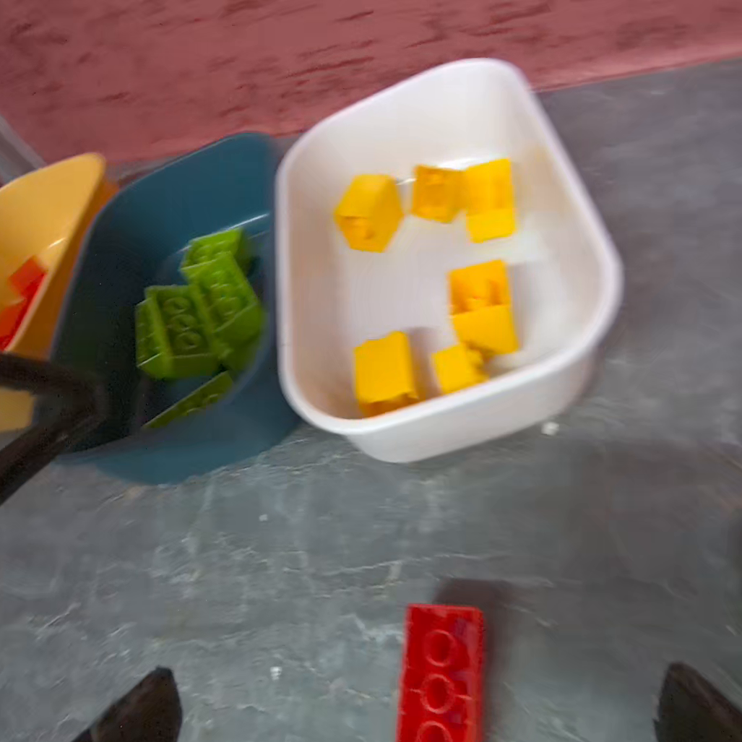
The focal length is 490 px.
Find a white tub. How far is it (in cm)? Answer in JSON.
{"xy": [460, 115], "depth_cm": 33.9}
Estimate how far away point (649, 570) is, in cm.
21.4
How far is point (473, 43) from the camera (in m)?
0.399
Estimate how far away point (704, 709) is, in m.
0.079
